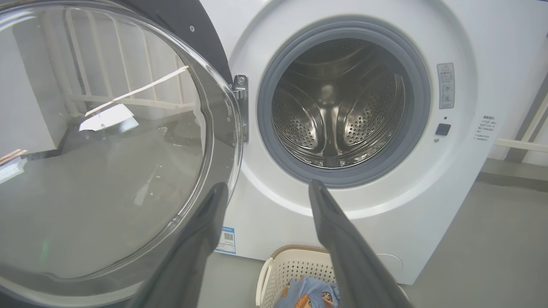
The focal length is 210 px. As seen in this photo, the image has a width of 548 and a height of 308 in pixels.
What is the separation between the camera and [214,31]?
0.308 metres

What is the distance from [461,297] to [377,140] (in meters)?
0.547

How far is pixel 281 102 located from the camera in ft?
1.464

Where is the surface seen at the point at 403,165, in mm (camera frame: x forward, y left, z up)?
(447, -274, 1)

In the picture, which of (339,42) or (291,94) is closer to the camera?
(339,42)

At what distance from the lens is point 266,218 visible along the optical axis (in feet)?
1.788

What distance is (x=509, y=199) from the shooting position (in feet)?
3.422

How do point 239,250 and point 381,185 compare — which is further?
point 239,250

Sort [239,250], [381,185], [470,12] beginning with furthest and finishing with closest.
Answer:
[239,250], [381,185], [470,12]

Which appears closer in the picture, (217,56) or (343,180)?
(217,56)

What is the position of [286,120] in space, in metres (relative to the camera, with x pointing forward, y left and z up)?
(0.464, -0.025, 0.099)

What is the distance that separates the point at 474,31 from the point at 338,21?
212 mm

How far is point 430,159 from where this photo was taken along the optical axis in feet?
1.403

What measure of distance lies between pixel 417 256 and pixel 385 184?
22.6 centimetres

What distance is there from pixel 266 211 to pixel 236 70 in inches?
13.13

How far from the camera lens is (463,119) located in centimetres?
38.0

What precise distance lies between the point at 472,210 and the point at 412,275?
67.3 centimetres

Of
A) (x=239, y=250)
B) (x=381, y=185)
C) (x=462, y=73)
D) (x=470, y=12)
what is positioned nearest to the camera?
(x=470, y=12)

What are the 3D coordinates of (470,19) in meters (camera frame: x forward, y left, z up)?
(0.305, -0.303, 0.227)

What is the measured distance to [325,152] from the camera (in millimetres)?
493

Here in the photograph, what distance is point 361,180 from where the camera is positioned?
0.475m

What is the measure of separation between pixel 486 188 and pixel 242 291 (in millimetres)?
1405

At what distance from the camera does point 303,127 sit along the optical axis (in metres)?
0.477
